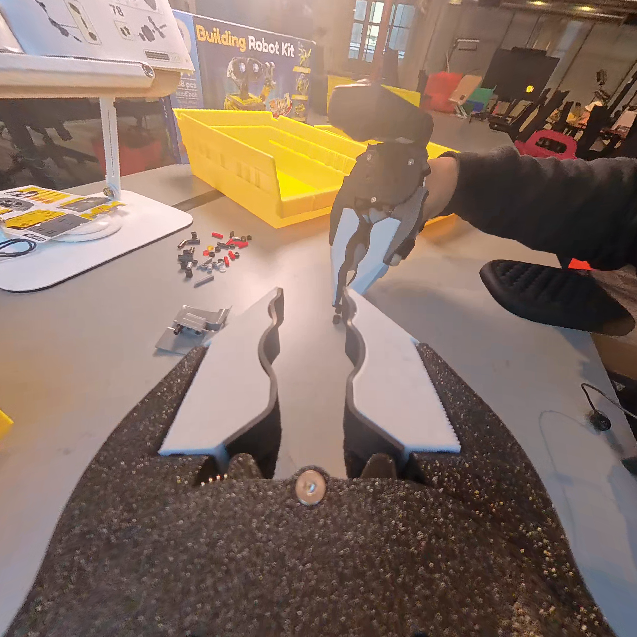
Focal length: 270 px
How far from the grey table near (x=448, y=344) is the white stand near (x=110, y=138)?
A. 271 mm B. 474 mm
B. 474 mm
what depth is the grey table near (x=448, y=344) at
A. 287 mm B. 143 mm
A. 287 mm
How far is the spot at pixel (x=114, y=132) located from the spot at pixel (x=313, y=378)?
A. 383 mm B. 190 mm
A. 383 mm
